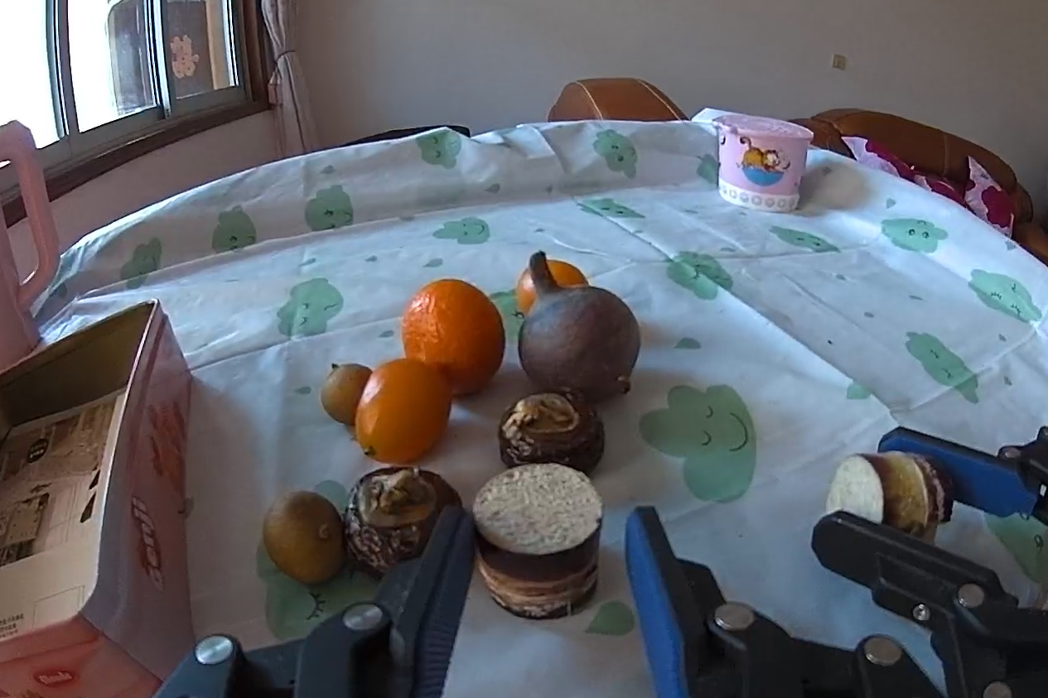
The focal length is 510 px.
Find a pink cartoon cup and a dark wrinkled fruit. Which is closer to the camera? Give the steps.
Pink cartoon cup: at (762, 153), depth ≈ 40.3 cm
Dark wrinkled fruit: at (578, 340), depth ≈ 18.0 cm
Comparison: 18.0 < 40.3
Closer: dark wrinkled fruit
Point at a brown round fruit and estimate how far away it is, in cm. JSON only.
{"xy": [302, 527], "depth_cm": 12.7}
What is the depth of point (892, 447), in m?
0.137
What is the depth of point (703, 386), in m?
0.212
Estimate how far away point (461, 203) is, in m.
0.426
